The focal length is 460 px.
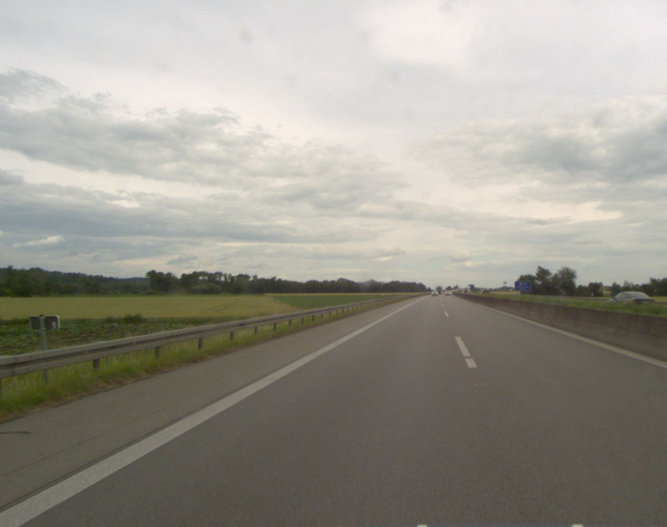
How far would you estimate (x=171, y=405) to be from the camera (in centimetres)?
759

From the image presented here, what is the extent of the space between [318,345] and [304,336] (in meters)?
3.34

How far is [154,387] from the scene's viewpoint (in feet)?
30.7

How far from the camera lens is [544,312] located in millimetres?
19156

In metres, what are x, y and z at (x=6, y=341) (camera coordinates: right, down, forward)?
(-22.26, 5.70, 37.10)

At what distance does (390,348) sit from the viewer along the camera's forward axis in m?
12.9

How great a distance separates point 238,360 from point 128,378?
3091 mm

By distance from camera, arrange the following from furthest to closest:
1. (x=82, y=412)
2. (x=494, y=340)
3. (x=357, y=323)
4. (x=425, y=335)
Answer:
(x=357, y=323) → (x=425, y=335) → (x=494, y=340) → (x=82, y=412)

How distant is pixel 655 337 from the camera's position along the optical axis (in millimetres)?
8797

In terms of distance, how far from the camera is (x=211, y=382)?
9.42 metres

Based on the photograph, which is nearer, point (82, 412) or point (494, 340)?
point (82, 412)

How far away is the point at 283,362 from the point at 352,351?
7.38 feet

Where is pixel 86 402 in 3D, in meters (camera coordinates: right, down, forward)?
(-3.89, 2.30, 8.25)

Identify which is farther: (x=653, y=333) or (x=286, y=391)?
(x=653, y=333)

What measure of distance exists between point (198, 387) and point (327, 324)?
48.6 ft

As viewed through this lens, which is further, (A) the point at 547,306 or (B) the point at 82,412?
(A) the point at 547,306

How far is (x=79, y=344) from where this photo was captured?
106 ft

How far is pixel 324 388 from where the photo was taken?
8088mm

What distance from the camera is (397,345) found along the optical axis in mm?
13528

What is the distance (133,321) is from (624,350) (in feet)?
180

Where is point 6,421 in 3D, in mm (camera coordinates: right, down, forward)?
(-4286, 2177, 7057)

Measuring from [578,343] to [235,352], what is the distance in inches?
387

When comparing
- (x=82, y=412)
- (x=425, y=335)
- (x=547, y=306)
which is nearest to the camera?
(x=82, y=412)
